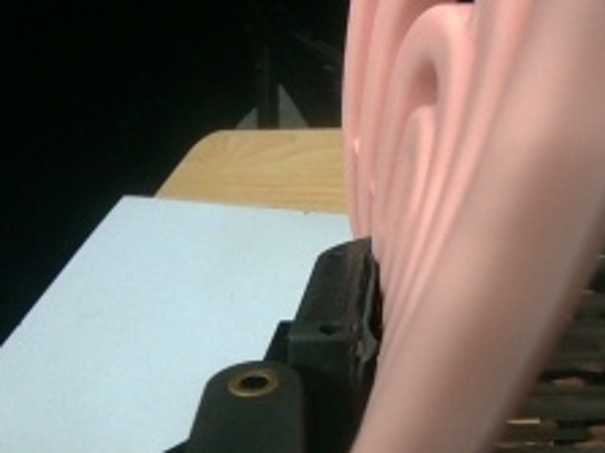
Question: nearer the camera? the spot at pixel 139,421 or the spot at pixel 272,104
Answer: The spot at pixel 139,421

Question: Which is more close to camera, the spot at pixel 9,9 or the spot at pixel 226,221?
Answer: The spot at pixel 226,221

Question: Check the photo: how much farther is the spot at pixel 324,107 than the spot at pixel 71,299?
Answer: 40.3 inches

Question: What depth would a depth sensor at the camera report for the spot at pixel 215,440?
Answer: 2.5 inches

